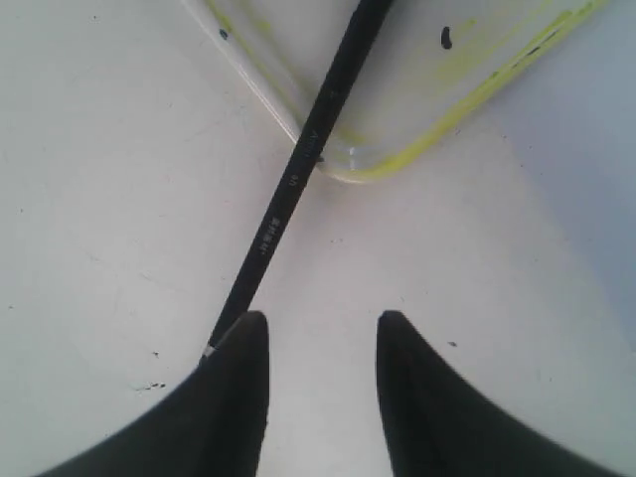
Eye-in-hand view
* **camera-to-spot at (x=620, y=396) distance:** 0.27 m.
* **the spot at (x=29, y=336) / the spot at (x=216, y=168) distance:** 0.11 m.
* **depth reading for the spot at (x=309, y=86):** 0.23 m.
